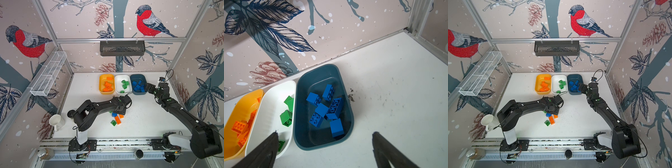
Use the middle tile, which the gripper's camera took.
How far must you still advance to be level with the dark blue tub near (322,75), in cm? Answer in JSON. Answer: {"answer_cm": 29.0}
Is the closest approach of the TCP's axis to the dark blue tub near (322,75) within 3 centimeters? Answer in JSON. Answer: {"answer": false}
